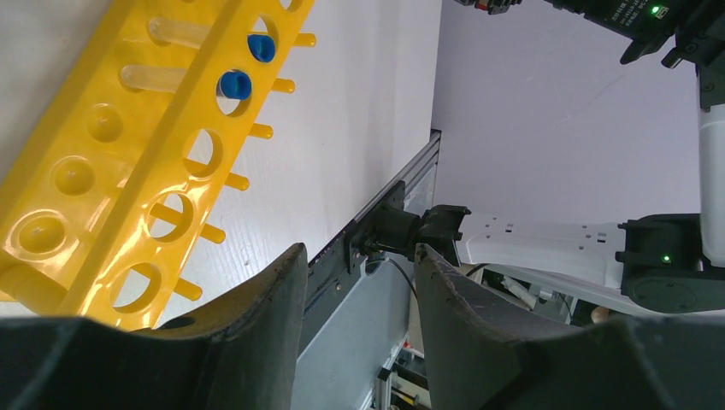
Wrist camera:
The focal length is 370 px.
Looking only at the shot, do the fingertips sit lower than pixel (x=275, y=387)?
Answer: No.
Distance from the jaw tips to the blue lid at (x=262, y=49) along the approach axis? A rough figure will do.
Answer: Still 96 mm.
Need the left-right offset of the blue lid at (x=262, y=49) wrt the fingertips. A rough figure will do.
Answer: Best guess: 49 mm to the left.
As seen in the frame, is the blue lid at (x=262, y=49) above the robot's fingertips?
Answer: Yes.
